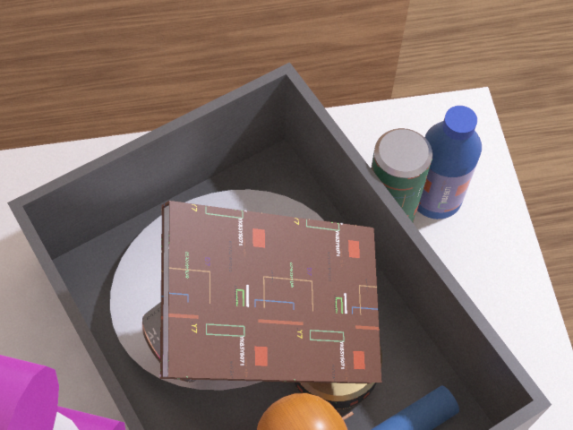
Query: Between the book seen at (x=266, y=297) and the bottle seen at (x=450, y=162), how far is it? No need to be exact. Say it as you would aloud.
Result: Nine inches
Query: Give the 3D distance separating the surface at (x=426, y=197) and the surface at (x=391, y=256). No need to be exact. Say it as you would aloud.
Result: Three inches
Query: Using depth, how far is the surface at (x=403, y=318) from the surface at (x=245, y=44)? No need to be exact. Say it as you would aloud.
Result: Twenty-five inches
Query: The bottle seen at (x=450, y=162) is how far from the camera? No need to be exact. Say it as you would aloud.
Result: Thirty-four inches
